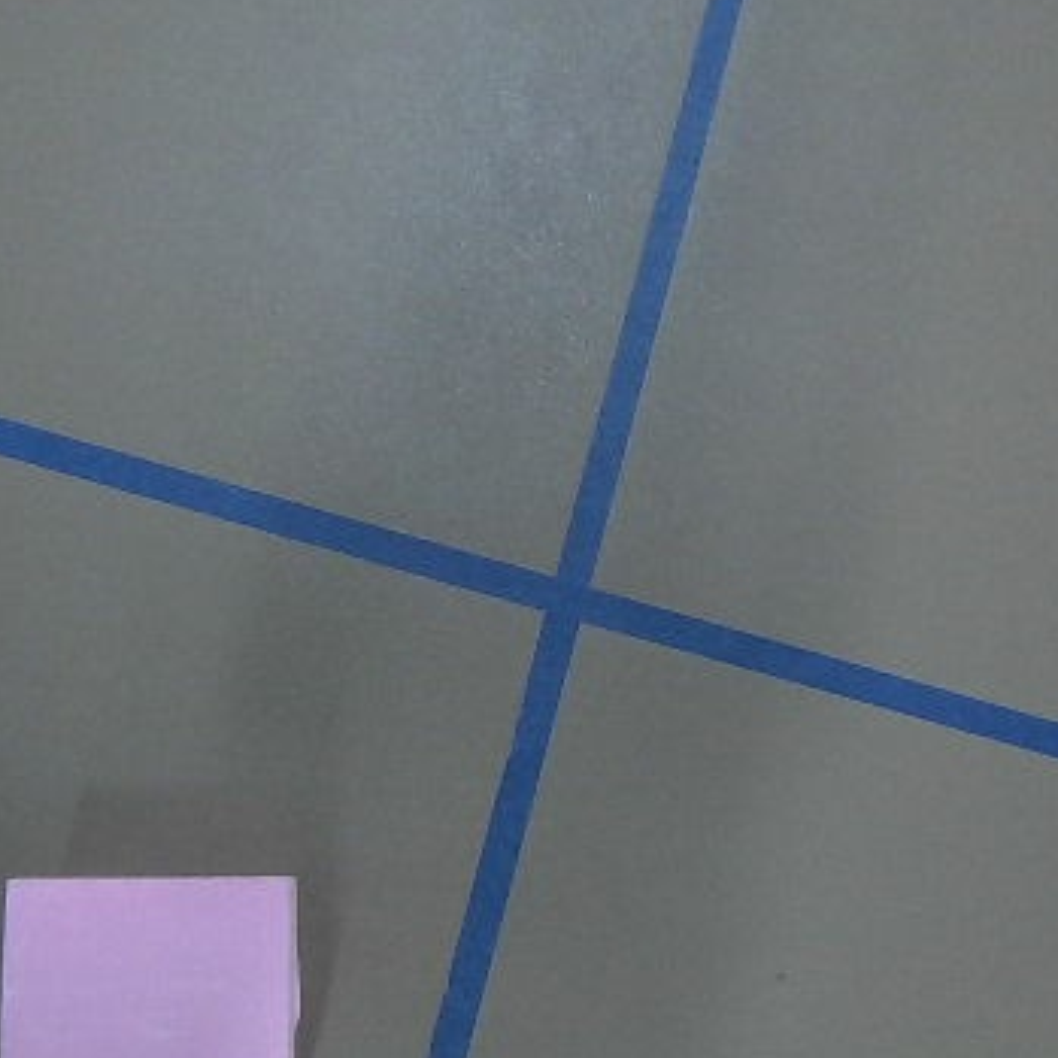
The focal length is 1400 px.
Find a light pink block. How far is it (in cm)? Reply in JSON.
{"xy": [150, 986], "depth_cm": 29.7}
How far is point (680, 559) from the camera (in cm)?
39.7
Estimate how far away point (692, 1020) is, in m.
0.374
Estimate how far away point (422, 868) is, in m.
0.372
